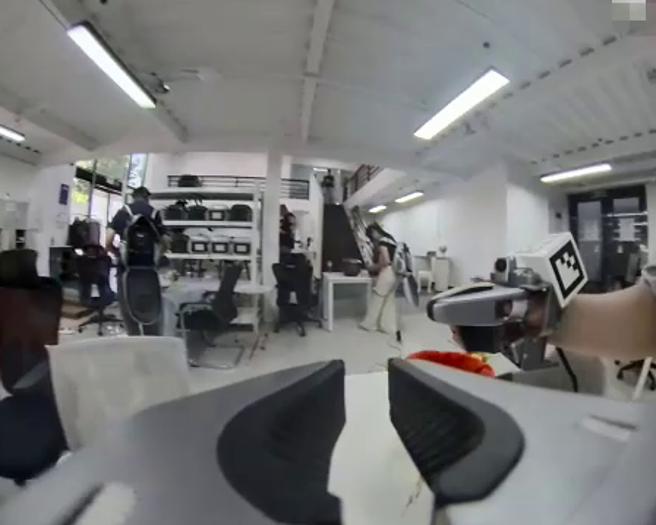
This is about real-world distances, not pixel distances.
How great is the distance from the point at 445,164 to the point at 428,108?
184.7 cm

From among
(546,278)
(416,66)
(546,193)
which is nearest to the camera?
(546,278)

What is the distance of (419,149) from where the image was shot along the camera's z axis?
10.755ft

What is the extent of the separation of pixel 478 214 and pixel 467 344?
4243 millimetres

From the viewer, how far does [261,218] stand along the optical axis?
3.307m

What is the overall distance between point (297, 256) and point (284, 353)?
113.5 cm

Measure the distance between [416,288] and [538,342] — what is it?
2.864 meters

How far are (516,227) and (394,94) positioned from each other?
9.496ft

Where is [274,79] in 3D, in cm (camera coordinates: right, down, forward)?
(-61.7, -189.6, 188.4)

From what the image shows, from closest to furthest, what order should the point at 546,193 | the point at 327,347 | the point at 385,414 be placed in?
1. the point at 385,414
2. the point at 327,347
3. the point at 546,193

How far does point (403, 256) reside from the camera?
8.961 ft

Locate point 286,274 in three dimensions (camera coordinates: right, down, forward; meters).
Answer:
(-0.522, 0.147, 2.749)

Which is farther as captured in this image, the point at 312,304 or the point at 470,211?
the point at 470,211

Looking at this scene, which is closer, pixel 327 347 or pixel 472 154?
pixel 327 347

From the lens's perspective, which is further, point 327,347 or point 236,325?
point 236,325

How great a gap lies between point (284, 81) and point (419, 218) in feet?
14.850

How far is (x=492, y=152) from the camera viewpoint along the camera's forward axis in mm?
2773

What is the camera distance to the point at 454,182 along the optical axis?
402.0cm

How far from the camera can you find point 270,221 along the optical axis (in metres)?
3.305

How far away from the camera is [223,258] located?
2.814m

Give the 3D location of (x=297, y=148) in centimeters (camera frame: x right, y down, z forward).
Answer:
(-50.6, -178.9, 322.7)

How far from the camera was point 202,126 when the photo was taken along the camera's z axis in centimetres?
279.1

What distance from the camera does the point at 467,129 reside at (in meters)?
1.892
